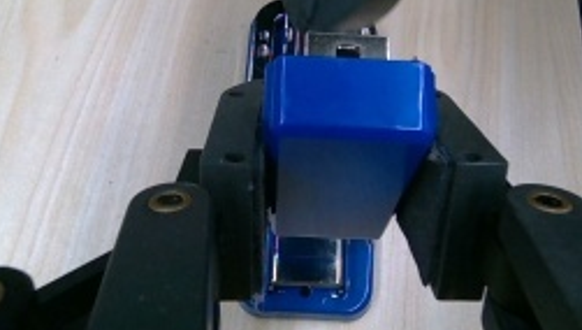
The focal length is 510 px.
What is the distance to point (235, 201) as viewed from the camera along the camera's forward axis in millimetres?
74

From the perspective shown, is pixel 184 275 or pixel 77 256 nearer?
pixel 184 275

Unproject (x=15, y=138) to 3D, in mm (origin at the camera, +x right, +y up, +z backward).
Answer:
(-117, 11, -213)

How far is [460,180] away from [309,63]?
1.09 inches

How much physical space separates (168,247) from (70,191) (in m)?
0.16

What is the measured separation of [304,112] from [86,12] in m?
0.20

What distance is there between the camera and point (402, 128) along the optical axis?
7.0 centimetres

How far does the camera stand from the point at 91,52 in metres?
0.23

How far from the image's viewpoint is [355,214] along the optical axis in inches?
3.65

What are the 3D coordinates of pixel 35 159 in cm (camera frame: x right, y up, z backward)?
(-10.6, 0.3, -21.0)

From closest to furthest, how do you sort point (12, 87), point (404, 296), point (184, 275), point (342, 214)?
point (184, 275), point (342, 214), point (404, 296), point (12, 87)

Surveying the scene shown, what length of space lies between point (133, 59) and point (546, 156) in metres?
0.19

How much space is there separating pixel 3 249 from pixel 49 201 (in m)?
0.02

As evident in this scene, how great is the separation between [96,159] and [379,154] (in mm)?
165

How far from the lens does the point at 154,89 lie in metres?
0.22

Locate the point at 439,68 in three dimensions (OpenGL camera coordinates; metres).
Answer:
(0.068, 0.044, -0.228)

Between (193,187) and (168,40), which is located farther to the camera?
(168,40)

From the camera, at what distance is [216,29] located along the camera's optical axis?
233mm

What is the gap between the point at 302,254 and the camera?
0.18m

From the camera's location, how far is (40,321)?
0.209 feet

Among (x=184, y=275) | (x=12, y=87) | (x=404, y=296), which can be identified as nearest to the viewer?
(x=184, y=275)

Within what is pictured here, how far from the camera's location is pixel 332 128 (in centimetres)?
7.1

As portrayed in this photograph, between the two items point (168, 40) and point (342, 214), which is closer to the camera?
point (342, 214)
